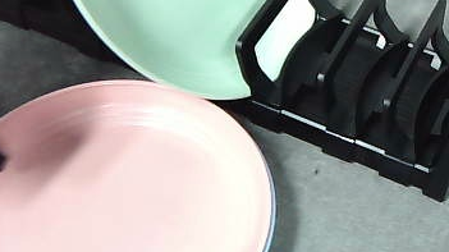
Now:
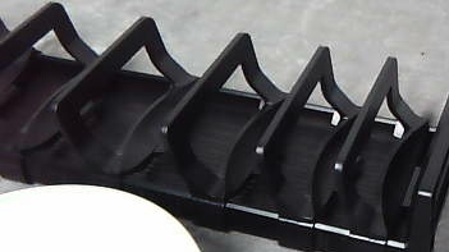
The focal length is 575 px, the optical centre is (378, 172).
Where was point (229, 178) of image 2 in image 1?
[285, 87]
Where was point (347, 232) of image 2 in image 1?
[382, 151]
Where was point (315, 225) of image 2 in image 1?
[355, 141]
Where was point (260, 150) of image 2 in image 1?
[321, 76]
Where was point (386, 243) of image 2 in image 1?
[414, 166]
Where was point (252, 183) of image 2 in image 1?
[303, 92]
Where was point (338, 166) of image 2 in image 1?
[387, 102]
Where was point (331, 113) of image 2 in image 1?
[377, 35]
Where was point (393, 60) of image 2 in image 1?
[443, 2]
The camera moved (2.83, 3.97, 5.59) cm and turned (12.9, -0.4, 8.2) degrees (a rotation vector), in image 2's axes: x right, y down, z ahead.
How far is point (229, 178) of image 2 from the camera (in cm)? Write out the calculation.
In image 1: (285, 87)
Lens distortion: small
Corrected for the turn = (285, 87) rotated by (-12.9, 0.4, -8.2) degrees = (288, 231)
Disparity in x = 288 − 229 = 59 px
Pixels from centre = 288 − 378 = -90 px
Depth = (focal length × move right − pixels from centre × move ahead) / disparity = (575 × 2.83 − (-90) × 5.59) / 59 = (1627.25 − (-503.1)) / 59 = 2130.35 / 59 = 36.1 cm
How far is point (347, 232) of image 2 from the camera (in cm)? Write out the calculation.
In image 1: (382, 151)
Lens distortion: small
Corrected for the turn = (382, 151) rotated by (-12.9, 0.4, -8.2) degrees = (392, 281)
Disparity in y = 281 − 232 = 49 px
Pixels from centre = 281 − 172 = 109 px
Depth = (focal length × move down − pixels from centre × move ahead) / disparity = (575 × 3.97 − 109 × 5.59) / 49 = (2282.75 − 609.31) / 49 = 1673.44 / 49 = 34.2 cm
